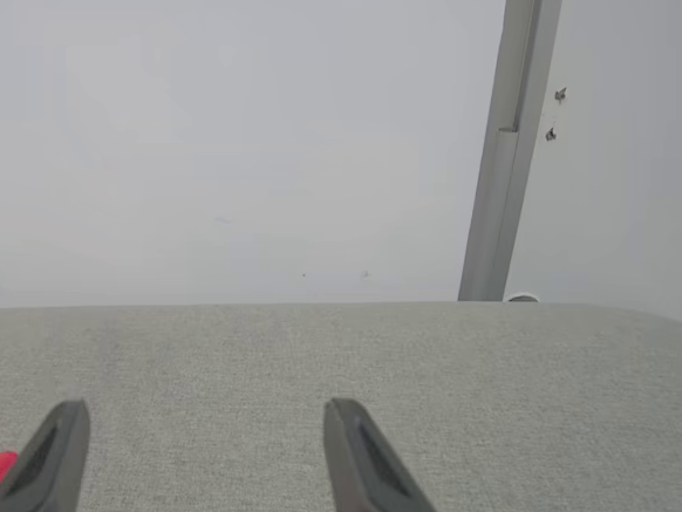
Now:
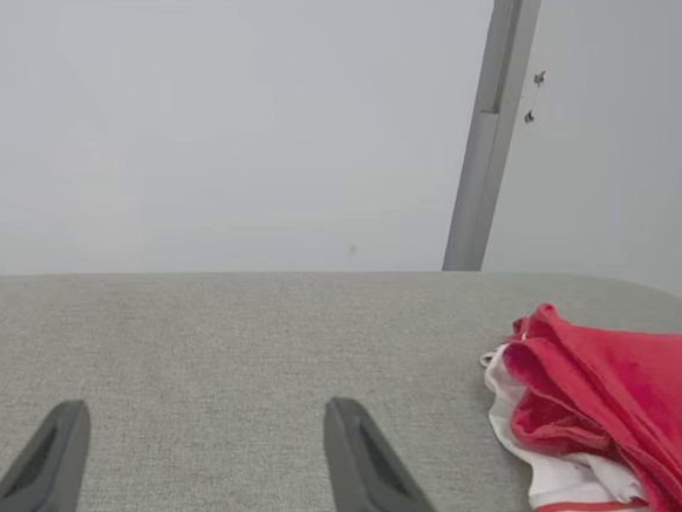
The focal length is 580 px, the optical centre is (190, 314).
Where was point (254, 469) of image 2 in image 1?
out of view
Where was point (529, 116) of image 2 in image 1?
[550, 134]
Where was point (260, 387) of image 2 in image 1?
[231, 436]
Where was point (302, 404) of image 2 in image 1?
[270, 454]
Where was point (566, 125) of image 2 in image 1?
[591, 142]
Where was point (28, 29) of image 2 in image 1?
[37, 69]
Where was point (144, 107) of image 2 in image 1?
[151, 139]
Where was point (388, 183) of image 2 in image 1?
[400, 206]
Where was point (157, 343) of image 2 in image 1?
[139, 387]
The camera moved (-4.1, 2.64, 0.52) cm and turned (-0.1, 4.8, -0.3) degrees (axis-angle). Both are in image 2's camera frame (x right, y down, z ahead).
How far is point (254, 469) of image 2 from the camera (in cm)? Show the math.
Same point in image 1: out of view, so can't triangulate
Estimated depth ~ 25.5 cm
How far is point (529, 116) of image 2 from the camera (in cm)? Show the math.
Same point in image 1: (550, 134)
Lens distortion: small
Without the rotation = (550, 134) rotated by (0.1, -4.8, 0.3) degrees = (487, 143)
Shift in x = 487 - 529 = -42 px
Pixels from centre = 487 - 190 = 297 px
Depth = (focal length * move right - pixels from centre * move ahead) / shift = (580 * (-4.1) - 297 * 0.52) / (-42) = (-2378 - 154.44) / (-42) = -2532.44 / (-42) = 60.3 cm
